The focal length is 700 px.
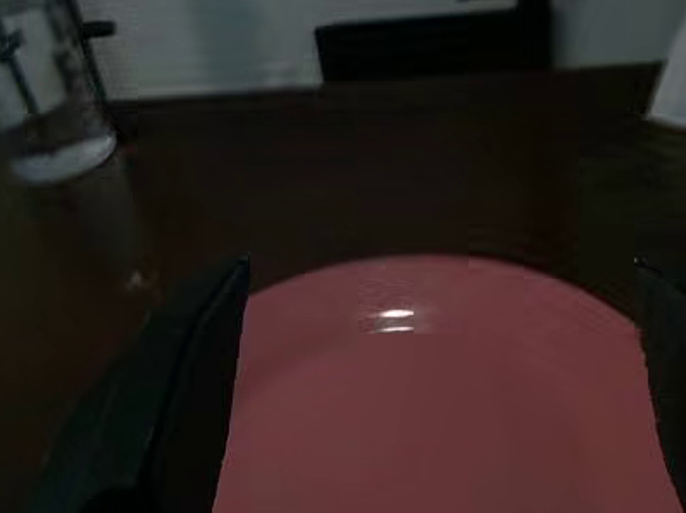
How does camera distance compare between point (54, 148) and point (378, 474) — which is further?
point (54, 148)

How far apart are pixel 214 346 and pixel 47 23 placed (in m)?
0.423

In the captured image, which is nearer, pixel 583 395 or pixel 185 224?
pixel 583 395

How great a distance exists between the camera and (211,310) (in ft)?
0.287

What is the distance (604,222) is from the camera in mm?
340

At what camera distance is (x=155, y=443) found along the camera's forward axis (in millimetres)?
69

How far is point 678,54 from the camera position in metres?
0.375

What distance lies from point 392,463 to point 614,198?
195 millimetres

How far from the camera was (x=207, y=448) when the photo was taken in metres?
0.085

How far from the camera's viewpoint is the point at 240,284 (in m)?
0.099

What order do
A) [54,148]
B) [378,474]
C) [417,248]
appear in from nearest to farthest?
[378,474]
[417,248]
[54,148]

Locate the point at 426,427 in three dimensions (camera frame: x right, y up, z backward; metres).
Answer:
(0.029, -0.060, -0.252)

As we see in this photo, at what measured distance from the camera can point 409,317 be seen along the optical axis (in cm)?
29.1

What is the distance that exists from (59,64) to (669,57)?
0.376 meters

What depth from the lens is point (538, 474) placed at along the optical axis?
22.8 centimetres

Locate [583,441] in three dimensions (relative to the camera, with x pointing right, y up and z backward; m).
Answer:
(0.078, -0.060, -0.232)

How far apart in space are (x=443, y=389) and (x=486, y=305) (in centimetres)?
4.0

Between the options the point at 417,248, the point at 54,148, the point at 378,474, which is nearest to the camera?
the point at 378,474

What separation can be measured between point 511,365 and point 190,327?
0.652 ft

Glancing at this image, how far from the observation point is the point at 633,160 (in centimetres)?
38.1

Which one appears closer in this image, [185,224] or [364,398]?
[364,398]

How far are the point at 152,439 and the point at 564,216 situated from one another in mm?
312

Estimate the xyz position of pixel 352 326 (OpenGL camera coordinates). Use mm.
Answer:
(4, -28, -292)
